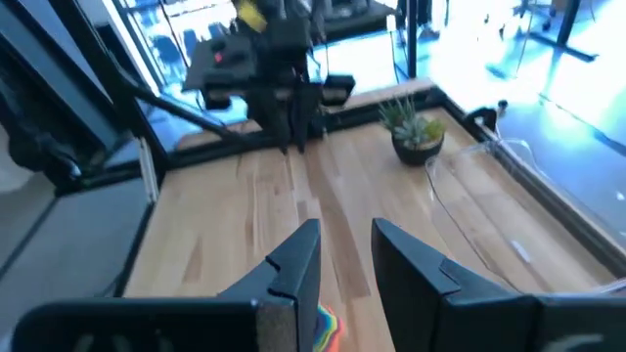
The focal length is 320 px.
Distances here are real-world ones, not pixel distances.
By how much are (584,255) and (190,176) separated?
2.558 feet

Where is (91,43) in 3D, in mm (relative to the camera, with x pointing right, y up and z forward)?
(-431, 252, 593)

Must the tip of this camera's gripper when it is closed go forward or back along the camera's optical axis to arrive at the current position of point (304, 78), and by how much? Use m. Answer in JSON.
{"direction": "forward", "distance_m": 0.266}

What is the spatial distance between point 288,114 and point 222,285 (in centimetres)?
30.8

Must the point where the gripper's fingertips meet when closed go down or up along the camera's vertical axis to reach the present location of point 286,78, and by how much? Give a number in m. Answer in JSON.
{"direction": "up", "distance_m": 0.133}

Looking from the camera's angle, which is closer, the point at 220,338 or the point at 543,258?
the point at 220,338

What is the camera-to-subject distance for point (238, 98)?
1.209 feet

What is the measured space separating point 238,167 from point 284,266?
0.729 metres

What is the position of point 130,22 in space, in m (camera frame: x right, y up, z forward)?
(-1.993, 1.636, 3.312)

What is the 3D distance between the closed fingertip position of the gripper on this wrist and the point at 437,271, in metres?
0.044

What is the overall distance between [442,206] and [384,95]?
44.6cm

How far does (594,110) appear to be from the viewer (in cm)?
215.6

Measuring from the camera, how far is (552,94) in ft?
7.856

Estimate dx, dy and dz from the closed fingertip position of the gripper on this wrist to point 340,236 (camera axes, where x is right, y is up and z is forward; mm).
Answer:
(27, -85, 445)

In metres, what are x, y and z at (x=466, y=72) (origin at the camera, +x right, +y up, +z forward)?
(1.353, 0.958, 2.902)

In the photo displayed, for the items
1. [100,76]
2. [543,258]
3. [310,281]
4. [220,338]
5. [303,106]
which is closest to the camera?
[220,338]

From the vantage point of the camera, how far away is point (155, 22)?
3338 mm

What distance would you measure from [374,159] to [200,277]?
41.8 centimetres

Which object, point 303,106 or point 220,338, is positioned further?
point 303,106

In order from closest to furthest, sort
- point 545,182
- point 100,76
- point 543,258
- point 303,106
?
point 303,106 < point 543,258 < point 545,182 < point 100,76

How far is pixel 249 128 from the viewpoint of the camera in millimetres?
860

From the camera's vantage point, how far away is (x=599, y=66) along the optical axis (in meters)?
2.589

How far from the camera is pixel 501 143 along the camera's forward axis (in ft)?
2.114

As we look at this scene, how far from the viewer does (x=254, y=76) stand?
359mm

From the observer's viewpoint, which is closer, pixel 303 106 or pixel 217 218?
pixel 303 106

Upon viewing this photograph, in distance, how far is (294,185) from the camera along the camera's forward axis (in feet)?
2.238

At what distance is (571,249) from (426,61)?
3183mm
